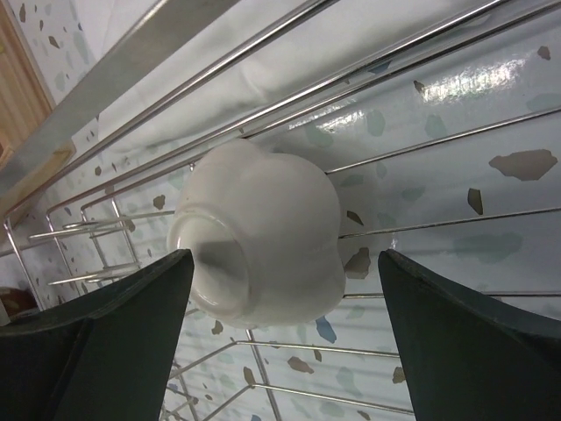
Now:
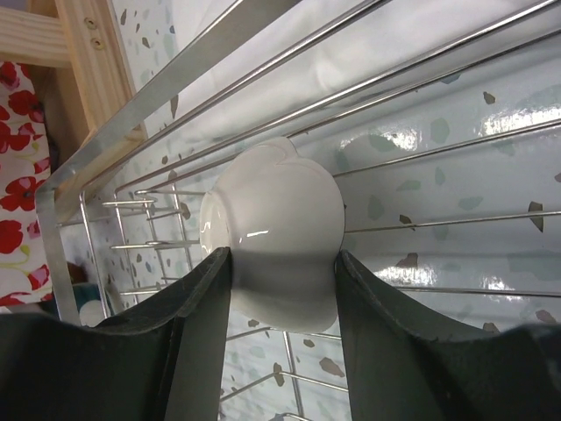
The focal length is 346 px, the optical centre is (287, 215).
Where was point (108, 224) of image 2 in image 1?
[48, 245]
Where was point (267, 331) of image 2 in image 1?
[232, 336]
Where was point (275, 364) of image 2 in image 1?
[245, 368]
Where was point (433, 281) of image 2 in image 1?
hidden
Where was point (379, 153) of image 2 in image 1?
[321, 150]
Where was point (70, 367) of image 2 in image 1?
on the gripper
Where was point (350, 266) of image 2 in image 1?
on the gripper
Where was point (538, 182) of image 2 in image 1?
[474, 169]
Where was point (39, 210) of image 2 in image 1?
out of view
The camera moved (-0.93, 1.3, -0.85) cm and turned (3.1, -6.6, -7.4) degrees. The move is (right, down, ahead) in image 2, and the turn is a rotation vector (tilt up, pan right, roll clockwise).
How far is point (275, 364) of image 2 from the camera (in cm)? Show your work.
Same point in image 1: (245, 368)
Lens distortion: small
Without the rotation = (245, 368) rotated by (-3.1, 6.6, 7.4) degrees = (264, 385)
Parallax in y = 385 - 364 = 21 px
Pixels from centre = 385 - 215 = 170 px
Depth = (focal length * move down - pixels from centre * move ahead) / parallax = (346 * 1.3 - 170 * (-0.85)) / 21 = (449.8 - (-144.5)) / 21 = 594.3 / 21 = 28.3 cm
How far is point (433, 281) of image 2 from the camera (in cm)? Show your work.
Same point in image 1: hidden, so can't triangulate
Estimated depth ~ 17.7 cm
